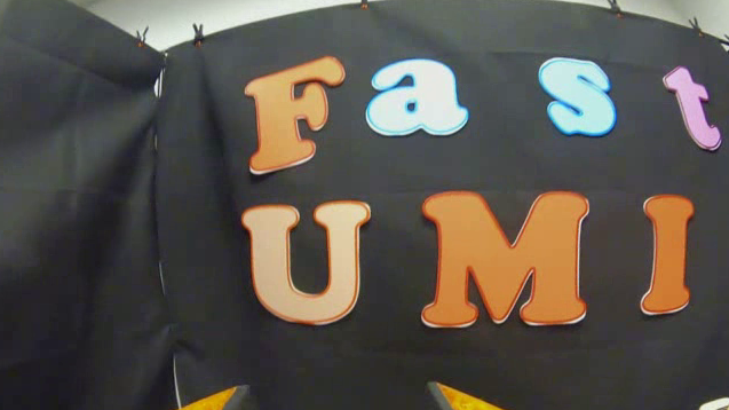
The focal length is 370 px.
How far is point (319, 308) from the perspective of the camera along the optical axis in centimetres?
85.1

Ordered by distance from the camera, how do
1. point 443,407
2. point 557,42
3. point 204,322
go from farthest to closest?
1. point 204,322
2. point 557,42
3. point 443,407

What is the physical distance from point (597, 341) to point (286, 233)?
804 millimetres

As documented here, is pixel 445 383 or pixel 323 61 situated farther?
pixel 323 61

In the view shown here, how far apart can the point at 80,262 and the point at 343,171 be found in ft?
2.30

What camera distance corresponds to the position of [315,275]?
86.8 centimetres

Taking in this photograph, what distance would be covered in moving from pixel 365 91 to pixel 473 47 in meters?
0.33

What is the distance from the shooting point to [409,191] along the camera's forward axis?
832mm

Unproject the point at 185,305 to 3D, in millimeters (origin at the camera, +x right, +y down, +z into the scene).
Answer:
(-546, 340, 986)

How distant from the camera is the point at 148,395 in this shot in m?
0.78

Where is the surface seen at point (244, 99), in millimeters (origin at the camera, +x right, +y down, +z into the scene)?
(-361, -380, 1050)

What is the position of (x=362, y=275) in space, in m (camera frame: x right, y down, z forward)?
(-0.004, 0.183, 0.828)

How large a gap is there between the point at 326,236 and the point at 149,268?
21.82 inches

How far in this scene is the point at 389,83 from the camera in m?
0.92

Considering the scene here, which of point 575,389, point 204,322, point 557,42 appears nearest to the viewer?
point 575,389

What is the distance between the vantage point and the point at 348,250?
2.797 ft

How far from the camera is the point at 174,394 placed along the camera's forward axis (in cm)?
89.5

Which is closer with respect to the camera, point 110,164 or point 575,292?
point 575,292

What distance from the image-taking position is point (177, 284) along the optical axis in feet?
3.25

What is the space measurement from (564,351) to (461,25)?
0.97m

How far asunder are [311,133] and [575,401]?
3.242 feet

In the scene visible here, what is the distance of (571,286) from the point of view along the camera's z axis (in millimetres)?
667

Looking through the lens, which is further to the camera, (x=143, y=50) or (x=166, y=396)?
(x=143, y=50)
